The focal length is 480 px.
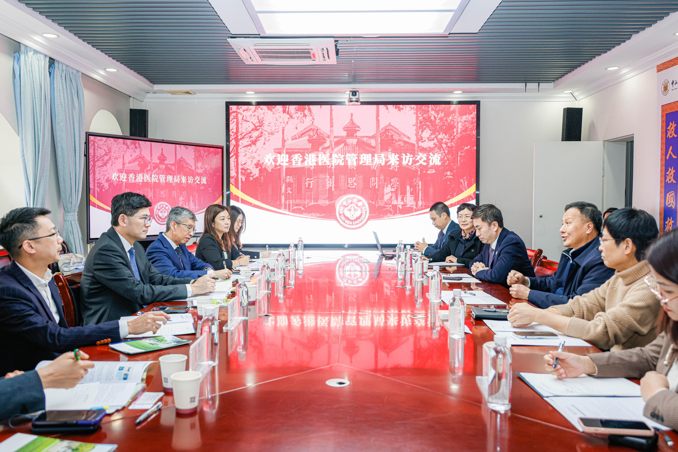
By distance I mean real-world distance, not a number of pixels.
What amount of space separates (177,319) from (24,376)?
3.29 feet

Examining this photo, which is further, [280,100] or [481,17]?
[280,100]

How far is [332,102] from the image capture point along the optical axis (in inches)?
270

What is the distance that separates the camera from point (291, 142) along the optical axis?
22.6 feet

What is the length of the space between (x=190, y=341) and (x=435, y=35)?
117 inches

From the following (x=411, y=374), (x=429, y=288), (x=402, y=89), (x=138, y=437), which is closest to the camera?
(x=138, y=437)

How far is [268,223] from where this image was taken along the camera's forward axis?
22.9 ft

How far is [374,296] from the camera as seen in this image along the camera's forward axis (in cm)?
294

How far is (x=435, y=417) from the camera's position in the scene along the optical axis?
1265 millimetres

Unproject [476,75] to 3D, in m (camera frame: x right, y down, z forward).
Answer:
(1.74, -1.91, 6.12)

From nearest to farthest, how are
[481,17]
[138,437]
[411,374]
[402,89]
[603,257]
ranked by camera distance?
[138,437] < [411,374] < [603,257] < [481,17] < [402,89]

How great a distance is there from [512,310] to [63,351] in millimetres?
1850

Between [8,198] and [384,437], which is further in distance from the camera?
[8,198]

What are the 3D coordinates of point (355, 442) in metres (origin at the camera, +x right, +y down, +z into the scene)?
(0.04, 0.51, 1.13)

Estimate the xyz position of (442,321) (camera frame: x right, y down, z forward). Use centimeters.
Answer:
(48, 45, 226)

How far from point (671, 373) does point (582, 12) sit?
3646 mm

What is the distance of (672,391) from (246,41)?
3729mm

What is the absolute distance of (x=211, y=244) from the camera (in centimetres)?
440

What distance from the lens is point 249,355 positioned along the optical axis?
178cm

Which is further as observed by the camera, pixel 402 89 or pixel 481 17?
pixel 402 89

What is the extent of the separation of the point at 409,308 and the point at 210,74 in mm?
4714

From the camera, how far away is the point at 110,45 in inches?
196

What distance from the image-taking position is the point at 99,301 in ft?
8.77
